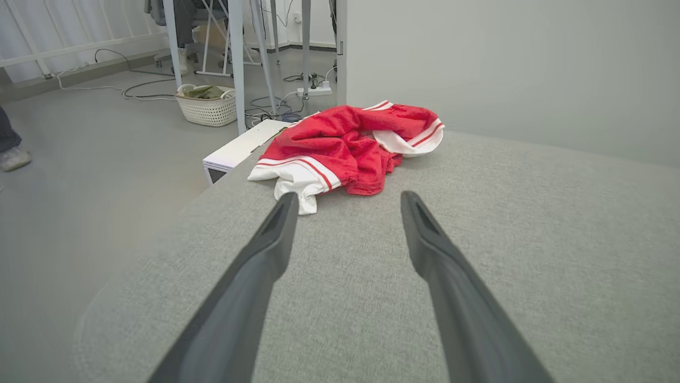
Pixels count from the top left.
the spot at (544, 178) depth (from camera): 12.8in
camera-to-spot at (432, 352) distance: 7.1in
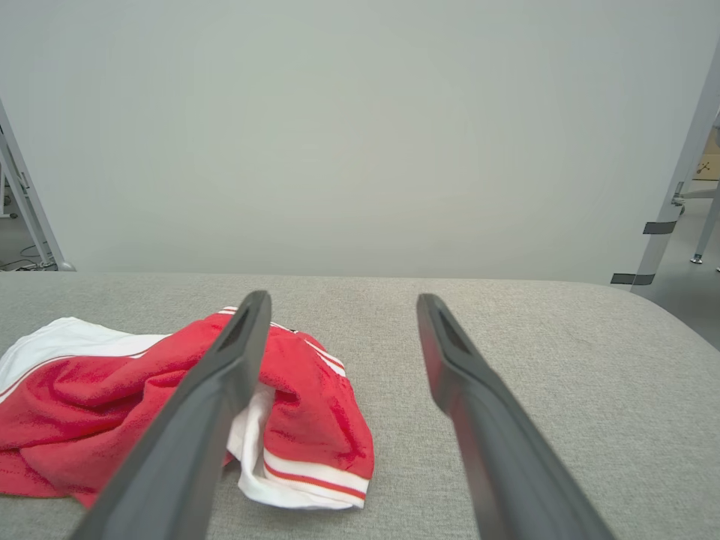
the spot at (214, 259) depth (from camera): 29.0in
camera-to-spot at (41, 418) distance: 8.9in
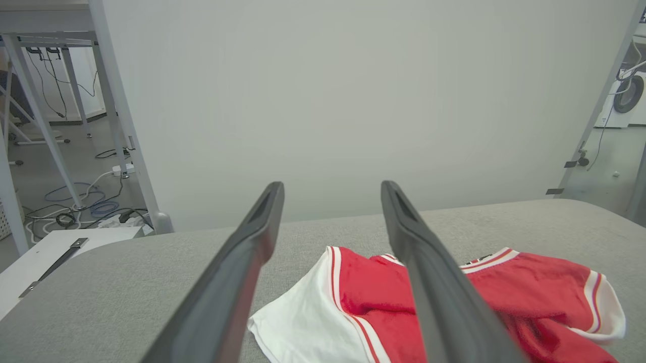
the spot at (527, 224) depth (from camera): 17.5in
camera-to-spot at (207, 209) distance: 25.9in
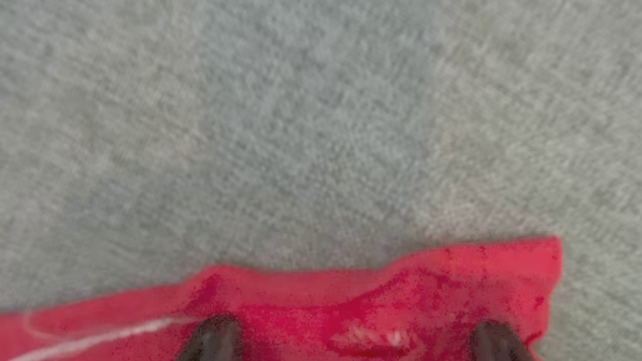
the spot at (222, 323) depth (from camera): 3.2in
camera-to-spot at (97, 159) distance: 3.3in
